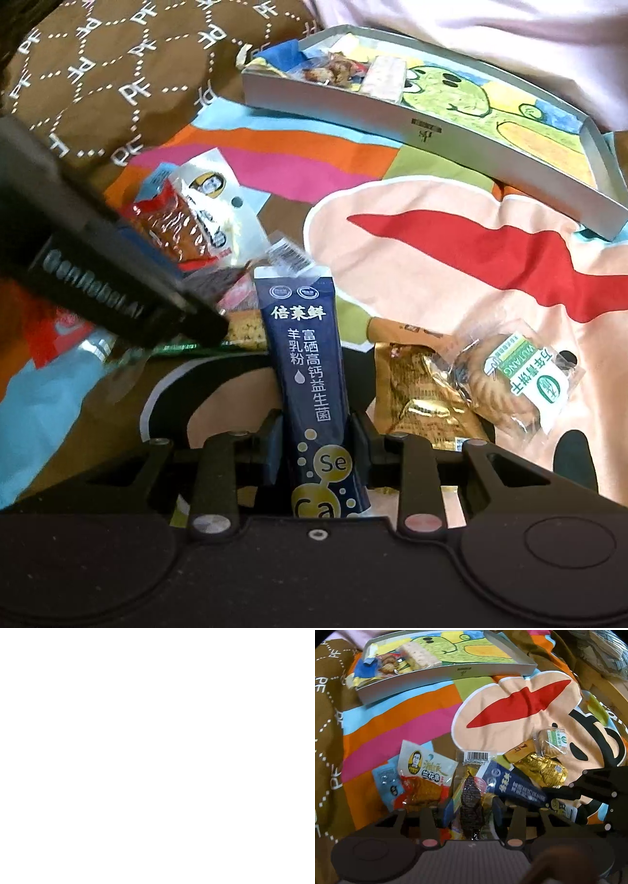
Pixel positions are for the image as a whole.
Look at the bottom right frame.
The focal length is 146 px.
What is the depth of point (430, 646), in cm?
24.1
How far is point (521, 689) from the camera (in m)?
0.232
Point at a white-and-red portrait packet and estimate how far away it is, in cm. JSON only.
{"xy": [424, 774], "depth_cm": 15.6}
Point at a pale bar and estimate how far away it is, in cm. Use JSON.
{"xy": [418, 655], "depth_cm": 17.9}
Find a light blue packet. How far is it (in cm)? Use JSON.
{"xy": [385, 780], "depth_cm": 13.0}
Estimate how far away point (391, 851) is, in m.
0.047
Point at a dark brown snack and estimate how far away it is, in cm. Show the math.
Location: (471, 800)
Edges: (459, 806), (481, 803)
Apparent span = sqrt((481 - 459)^2 + (806 - 803)^2) = 22 px
Physical span: about 2.3 cm
Distance from the camera = focal length * physical span / apparent span = 146 * 2.3 / 22 = 15.3 cm
